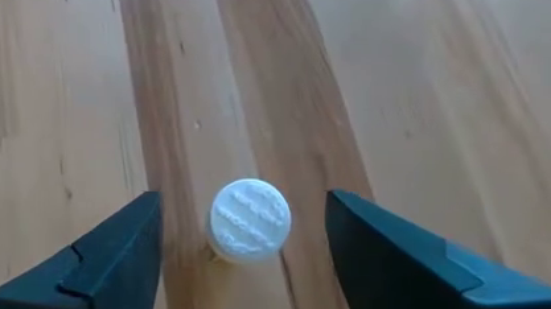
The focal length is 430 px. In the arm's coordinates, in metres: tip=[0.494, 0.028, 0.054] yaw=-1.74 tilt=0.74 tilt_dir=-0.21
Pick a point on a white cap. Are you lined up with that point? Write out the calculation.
White cap: at (250, 211)
Where the gripper would land if lowered vertically: (253, 206)
Offset right in the image ~ -0.002 m
Offset up in the image ~ -0.003 m
Image right, in the arm's axes = (cos(yaw), sin(yaw)) = (cos(-1.74), sin(-1.74)) = (-0.168, -0.986)
Image up, in the arm's axes = (-sin(yaw), cos(yaw)) = (0.986, -0.168)
Move = offset right * image right + offset up * image up = -0.002 * (-0.168, -0.986) + (-0.003) * (0.986, -0.168) = (-0.003, 0.002) m
New position = tip + move = (0.494, 0.028) + (-0.003, 0.002) = (0.491, 0.030) m
Distance to move = sqrt((-0.003)**2 + 0.002**2) = 0.004 m
Lined up (within 0.02 m)? 0.004 < 0.02, so yes
